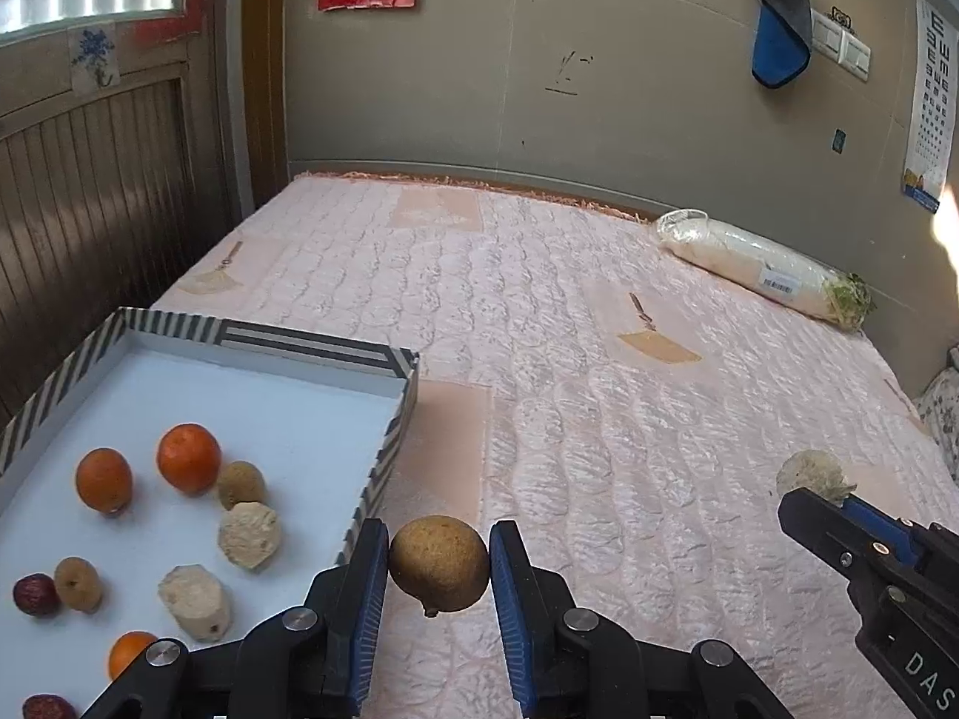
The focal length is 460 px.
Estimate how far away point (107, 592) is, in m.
0.16
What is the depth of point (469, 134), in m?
0.64
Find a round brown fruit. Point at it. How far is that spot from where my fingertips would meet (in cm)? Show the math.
Where the fingertips would meet: at (435, 545), depth ≈ 13.1 cm
Round brown fruit: at (438, 565), depth ≈ 10.9 cm
Forward = object depth − fingertip depth = 10.9 − 13.1 = -2.2 cm
Right of the fingertips ≈ 0.1 cm
Down from the fingertips ≈ -0.1 cm
Distance = √(forward² + right² + down²) = √((-2.2)² + 0.1² + (-0.1)²) = 2.2 cm
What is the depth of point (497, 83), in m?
0.57
